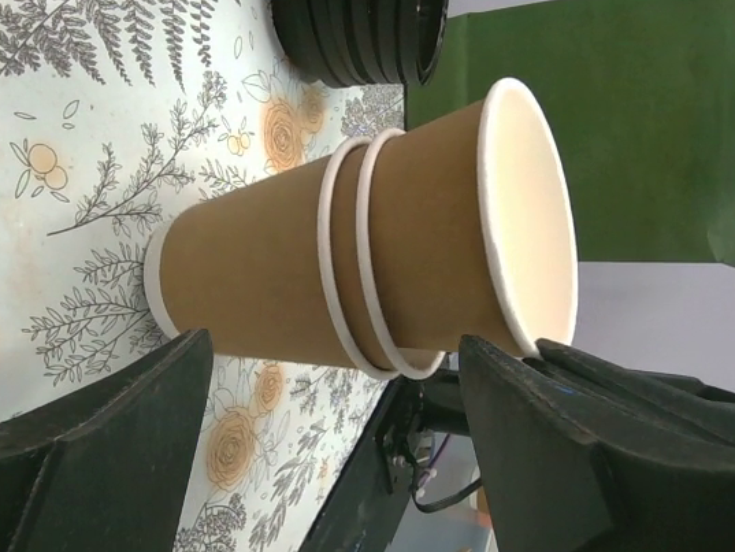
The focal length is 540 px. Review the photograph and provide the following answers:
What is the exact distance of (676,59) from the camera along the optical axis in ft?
1.312

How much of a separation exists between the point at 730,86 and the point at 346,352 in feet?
1.235

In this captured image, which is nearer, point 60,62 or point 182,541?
point 60,62

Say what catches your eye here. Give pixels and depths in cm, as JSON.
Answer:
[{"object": "top cup", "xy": [438, 240], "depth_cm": 14.2}]

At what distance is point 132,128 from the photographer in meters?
0.206

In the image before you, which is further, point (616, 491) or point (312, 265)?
point (312, 265)

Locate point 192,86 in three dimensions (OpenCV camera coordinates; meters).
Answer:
(-0.079, -0.085, 0.237)

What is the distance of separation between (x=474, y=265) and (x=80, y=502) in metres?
0.100

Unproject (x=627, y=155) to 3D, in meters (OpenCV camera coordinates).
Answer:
(0.198, -0.092, 0.419)

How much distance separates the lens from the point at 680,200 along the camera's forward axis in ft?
1.342

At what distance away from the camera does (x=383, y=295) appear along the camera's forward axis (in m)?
0.156

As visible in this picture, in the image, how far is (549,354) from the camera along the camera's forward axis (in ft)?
0.485

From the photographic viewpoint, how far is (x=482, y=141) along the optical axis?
0.447 ft

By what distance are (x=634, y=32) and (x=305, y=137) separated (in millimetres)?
269

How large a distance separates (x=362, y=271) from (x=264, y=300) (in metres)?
0.040

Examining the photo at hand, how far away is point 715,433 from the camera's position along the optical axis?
0.132 m

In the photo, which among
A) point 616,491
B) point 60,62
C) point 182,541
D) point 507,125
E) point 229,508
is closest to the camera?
point 616,491

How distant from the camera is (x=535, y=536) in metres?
0.094
